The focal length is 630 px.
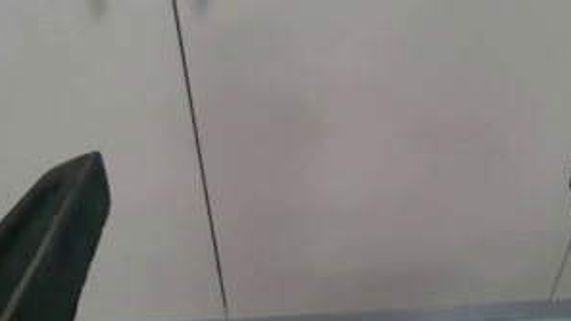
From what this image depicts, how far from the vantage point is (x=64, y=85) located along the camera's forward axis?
563 mm

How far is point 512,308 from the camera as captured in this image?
0.857 metres

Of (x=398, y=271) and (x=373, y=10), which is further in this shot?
(x=398, y=271)

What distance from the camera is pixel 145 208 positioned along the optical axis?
2.153 ft

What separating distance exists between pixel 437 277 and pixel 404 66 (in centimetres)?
30.1

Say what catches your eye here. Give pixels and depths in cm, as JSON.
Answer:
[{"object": "cabinet doors", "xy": [416, 75], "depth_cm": 55.8}]

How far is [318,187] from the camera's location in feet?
2.105

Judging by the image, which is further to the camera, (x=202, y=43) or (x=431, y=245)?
(x=431, y=245)

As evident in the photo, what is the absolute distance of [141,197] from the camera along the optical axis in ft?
2.121

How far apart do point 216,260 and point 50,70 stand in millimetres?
275

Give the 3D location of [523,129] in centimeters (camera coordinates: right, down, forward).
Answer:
(22.8, -2.9, 59.8)

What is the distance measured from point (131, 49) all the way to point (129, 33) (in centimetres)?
1.4

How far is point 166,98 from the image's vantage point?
1.871ft

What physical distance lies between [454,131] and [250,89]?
19.8 cm

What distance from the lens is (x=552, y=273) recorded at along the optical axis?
744 mm

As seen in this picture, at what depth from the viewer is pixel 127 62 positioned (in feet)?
1.792

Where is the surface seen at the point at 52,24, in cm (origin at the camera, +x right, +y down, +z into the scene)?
(-19.0, -11.1, 52.5)
